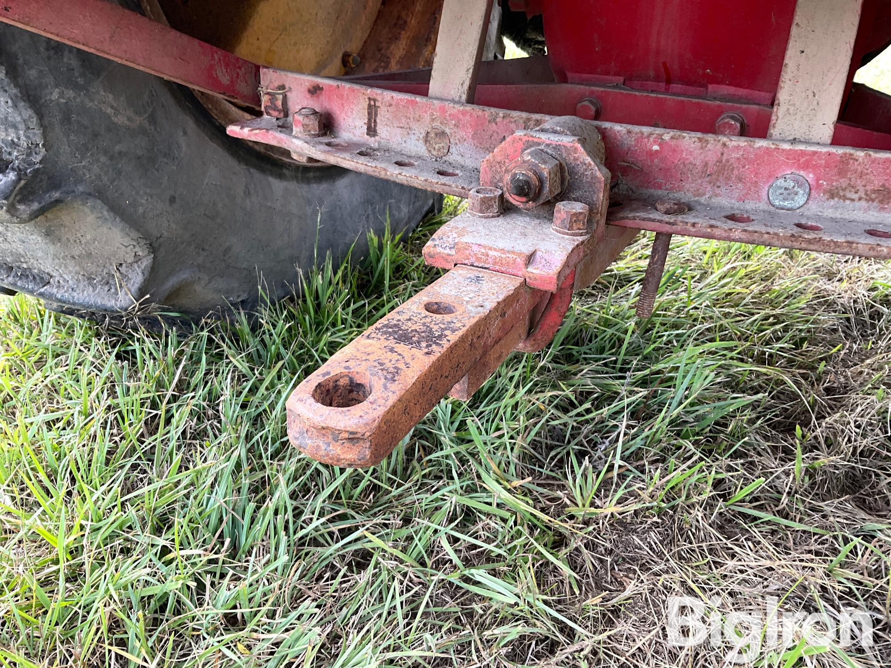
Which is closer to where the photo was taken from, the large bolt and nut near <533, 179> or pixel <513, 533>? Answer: the large bolt and nut near <533, 179>
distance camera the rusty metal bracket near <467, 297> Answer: 71.2 cm
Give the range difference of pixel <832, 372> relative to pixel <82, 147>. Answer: 28.9 cm
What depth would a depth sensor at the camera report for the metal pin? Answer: 92.9 cm
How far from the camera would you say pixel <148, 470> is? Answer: 101.8 cm
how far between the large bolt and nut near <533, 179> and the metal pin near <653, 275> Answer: 20.7 cm
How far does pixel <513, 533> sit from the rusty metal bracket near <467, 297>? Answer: 33.1 cm
